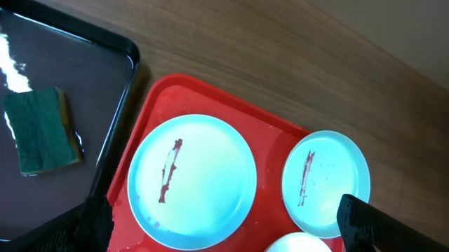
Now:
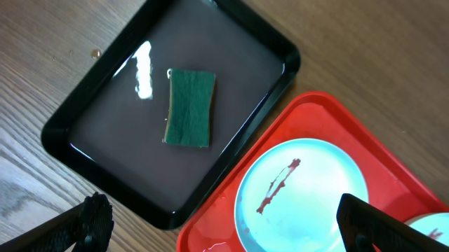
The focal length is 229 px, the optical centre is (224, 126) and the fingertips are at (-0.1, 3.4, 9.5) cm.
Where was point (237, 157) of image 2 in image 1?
[116, 158]
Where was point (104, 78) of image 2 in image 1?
out of view
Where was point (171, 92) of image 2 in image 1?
[8, 119]
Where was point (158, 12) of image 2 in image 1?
out of view
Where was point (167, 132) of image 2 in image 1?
[20, 162]
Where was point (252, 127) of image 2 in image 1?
[118, 125]
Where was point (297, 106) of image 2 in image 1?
[160, 93]
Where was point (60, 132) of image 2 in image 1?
out of view
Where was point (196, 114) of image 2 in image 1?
[49, 132]
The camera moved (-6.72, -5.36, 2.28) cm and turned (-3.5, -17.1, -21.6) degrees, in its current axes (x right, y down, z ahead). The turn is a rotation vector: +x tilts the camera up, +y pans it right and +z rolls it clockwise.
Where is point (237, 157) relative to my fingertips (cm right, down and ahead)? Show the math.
Same point in image 1: (116, 158)
Lens distortion: small
Without the rotation = (116, 158) rotated by (3.5, 17.1, 21.6) degrees = (189, 116)
Shift in x = 189 − 237 = -48 px
Pixels from centre = 189 − 224 = -35 px
Depth = (focal length × move right − pixels from centre × move ahead) / shift = (229 × (-6.72) − (-35) × 2.28) / (-48) = (-1538.88 − (-79.8)) / (-48) = -1459.08 / (-48) = 30.4 cm
Right of the camera = (x − centre x) × depth / focal length = (237 − 224) × 30.4 / 229 = 1.7 cm
Down from the camera = (y − centre y) × depth / focal length = (157 − 126) × 30.4 / 229 = 4.1 cm
From the fingertips = (right, down, depth) − fingertips = (1.7, 4.1, 30.4) − (-0.1, 3.4, 9.5) = (1.8, 0.7, 20.9) cm
If I closed now, would that point be between the fingertips? no
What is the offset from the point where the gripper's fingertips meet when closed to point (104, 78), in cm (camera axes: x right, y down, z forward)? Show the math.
Same point in image 1: out of view, so can't triangulate
Estimated depth ≈ 27.7 cm
Right of the camera ≈ -14.7 cm
Down from the camera ≈ -5.9 cm
From the fingertips = (right, down, depth) − fingertips = (-14.7, -5.9, 27.7) − (-0.1, 3.4, 9.5) = (-14.6, -9.3, 18.2) cm
If I closed now, would that point be between the fingertips? no
